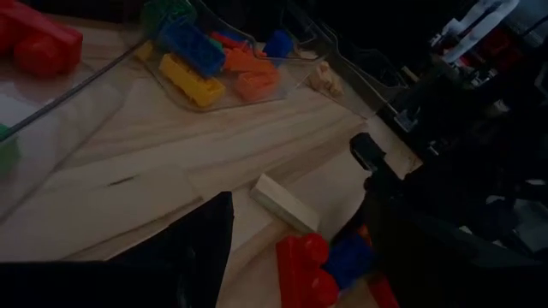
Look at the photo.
Centering the claw on the blue block at pixel (187, 42) means moving it 11cm left and 7cm up.
Seen from the camera, the blue block at pixel (187, 42) lies at a depth of 30cm.
